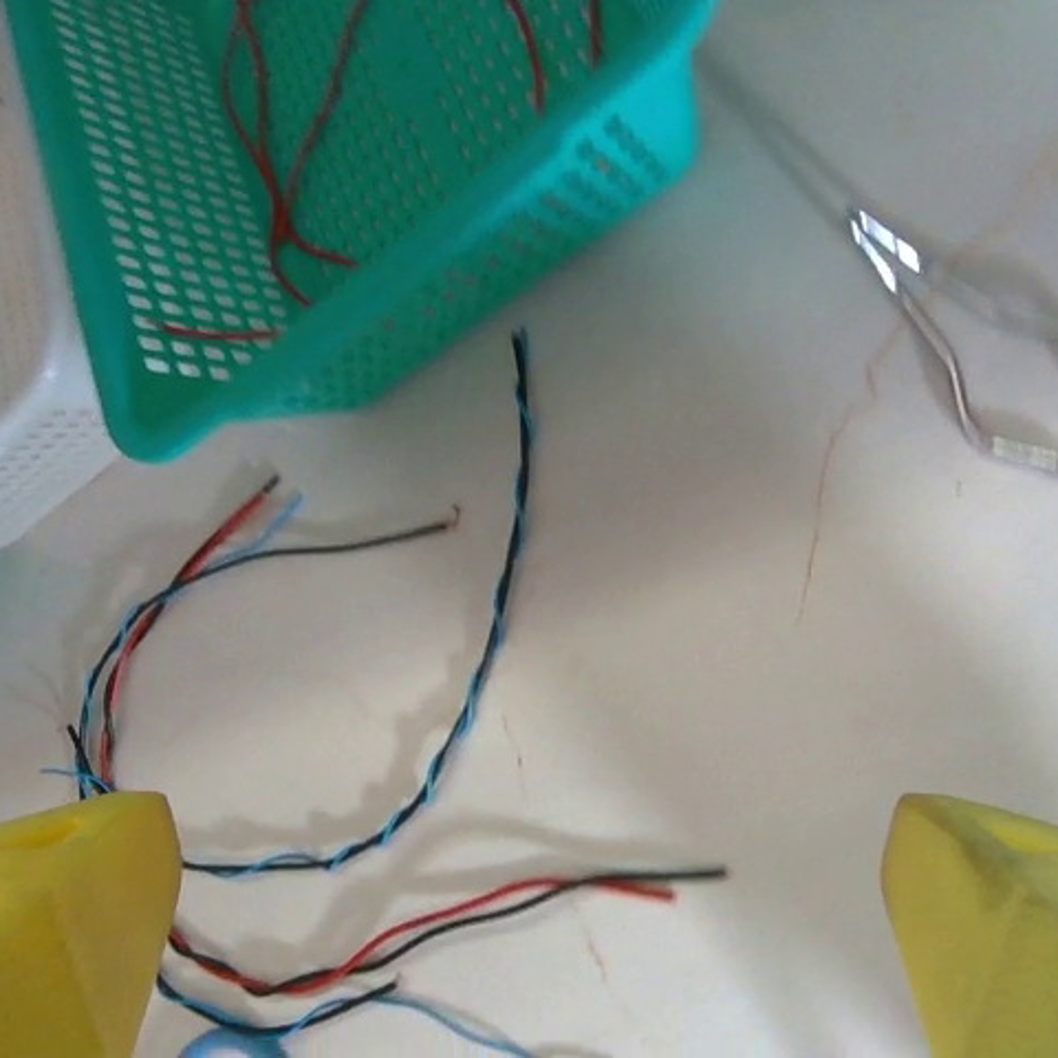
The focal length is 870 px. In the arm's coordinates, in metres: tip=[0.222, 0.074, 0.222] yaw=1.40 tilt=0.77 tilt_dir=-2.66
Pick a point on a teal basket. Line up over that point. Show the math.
Teal basket: pixel (155, 153)
Where the gripper would land: (864, 703)
Error right in the image ≈ -0.295 m
Error up in the image ≈ 0.244 m
Image right, in the arm's axes = (cos(yaw), sin(yaw)) = (cos(1.40), sin(1.40)) = (0.170, 0.985)
Image up, in the arm's axes = (-sin(yaw), cos(yaw)) = (-0.985, 0.170)
Move = error right * image right + error up * image up = -0.295 * (0.170, 0.985) + 0.244 * (-0.985, 0.170) = (-0.290, -0.249) m
Target = tip + move = (0.222, 0.074) + (-0.290, -0.249) = (-0.068, -0.175) m
Distance to move = sqrt((-0.290)^2 + (-0.249)^2) = 0.382 m
Already lined up (within 0.02 m)? 0.382 >= 0.02, so no
